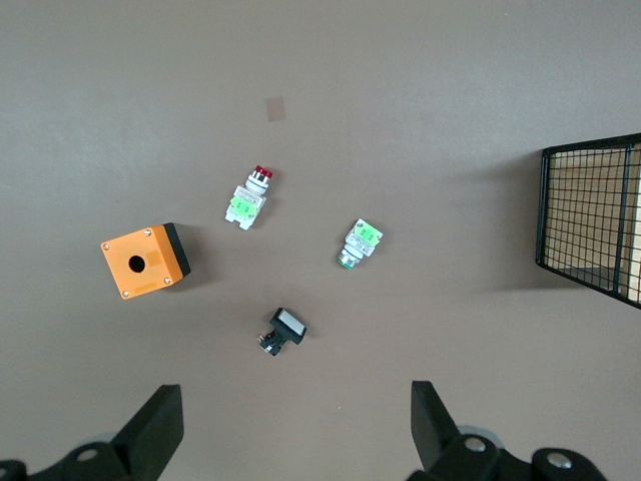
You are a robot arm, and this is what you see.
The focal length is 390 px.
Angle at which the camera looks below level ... 80°
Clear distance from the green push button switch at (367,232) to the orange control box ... 22.9cm
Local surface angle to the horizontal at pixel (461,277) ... 0°
